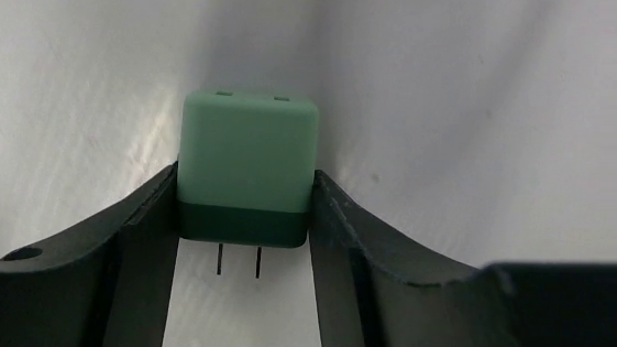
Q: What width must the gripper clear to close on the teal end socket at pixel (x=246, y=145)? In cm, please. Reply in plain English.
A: The span of the teal end socket at pixel (x=246, y=145) from edge to edge is 4.0 centimeters.
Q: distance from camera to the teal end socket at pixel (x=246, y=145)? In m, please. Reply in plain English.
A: The camera sees the teal end socket at pixel (x=246, y=145) at a depth of 0.125 meters.
